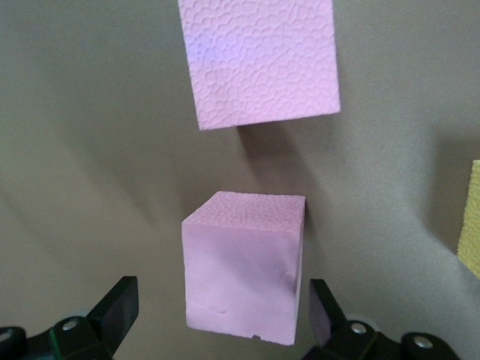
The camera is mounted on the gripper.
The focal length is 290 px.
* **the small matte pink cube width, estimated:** 5.9 cm.
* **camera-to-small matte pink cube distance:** 14.1 cm.
